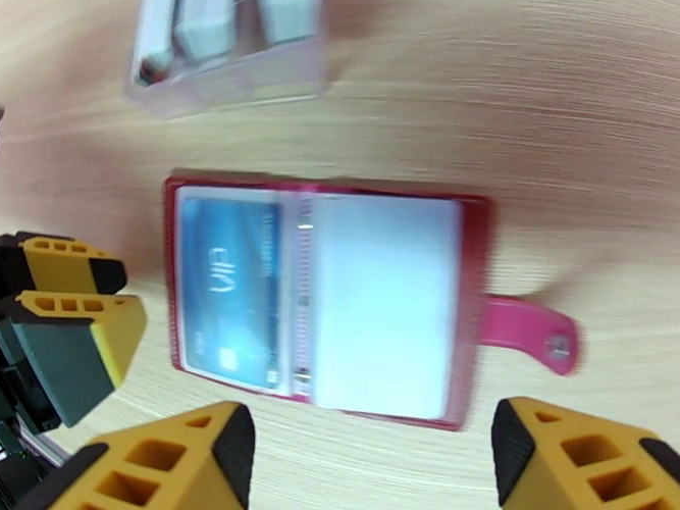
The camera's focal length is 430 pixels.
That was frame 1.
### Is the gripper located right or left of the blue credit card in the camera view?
right

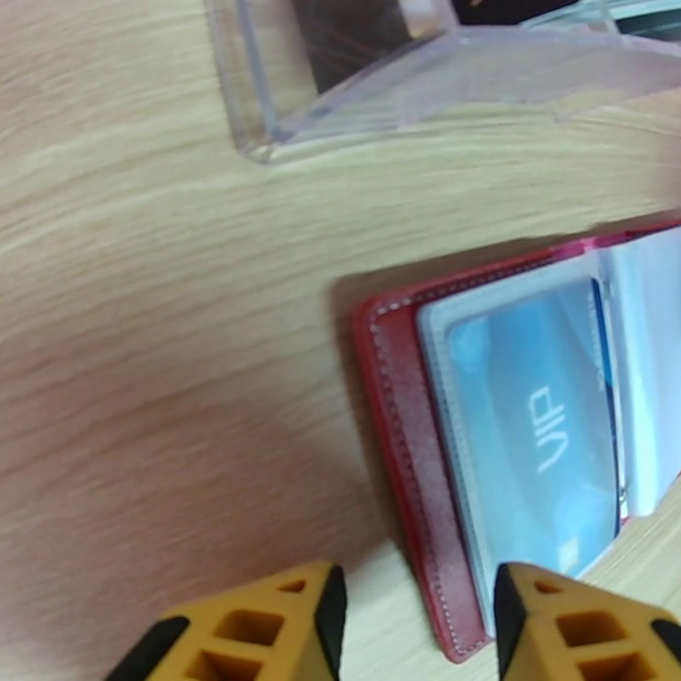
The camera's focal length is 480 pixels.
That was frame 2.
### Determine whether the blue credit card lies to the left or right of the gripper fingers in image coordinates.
right

